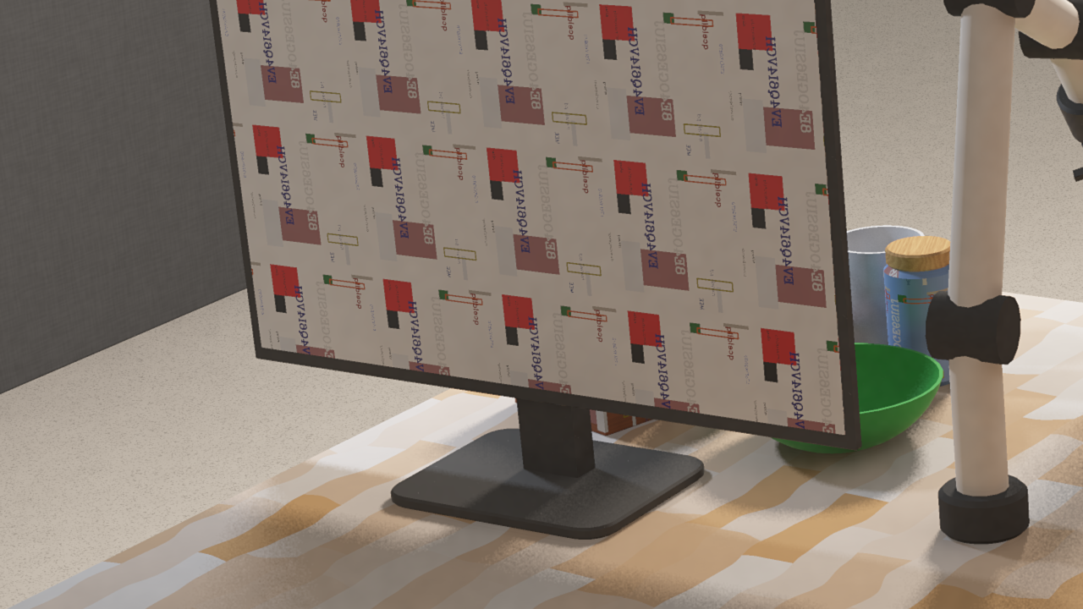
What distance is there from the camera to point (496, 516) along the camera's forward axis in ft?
8.354

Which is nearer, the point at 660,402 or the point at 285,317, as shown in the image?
the point at 660,402

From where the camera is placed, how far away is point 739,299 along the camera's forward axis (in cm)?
243.9

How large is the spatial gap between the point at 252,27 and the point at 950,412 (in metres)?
0.668

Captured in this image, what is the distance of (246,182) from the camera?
2.707 m

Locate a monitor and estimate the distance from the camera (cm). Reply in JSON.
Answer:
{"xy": [551, 227], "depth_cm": 252.6}

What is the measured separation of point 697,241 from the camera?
2.446 meters

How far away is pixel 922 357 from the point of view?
268.5 centimetres

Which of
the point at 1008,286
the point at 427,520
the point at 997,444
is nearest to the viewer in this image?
the point at 997,444

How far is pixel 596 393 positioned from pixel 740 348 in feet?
0.500

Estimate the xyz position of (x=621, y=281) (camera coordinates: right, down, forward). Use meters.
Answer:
(0.063, -0.018, 2.502)

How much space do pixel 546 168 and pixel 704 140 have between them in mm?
155

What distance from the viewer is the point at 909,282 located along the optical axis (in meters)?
2.723

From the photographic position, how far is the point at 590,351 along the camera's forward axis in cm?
254.2

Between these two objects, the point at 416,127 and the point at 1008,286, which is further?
the point at 1008,286

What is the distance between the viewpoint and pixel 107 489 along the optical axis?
4.953 metres

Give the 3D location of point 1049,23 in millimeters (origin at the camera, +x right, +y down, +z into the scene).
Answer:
(397, -220, 2502)

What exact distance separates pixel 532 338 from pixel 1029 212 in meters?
3.422
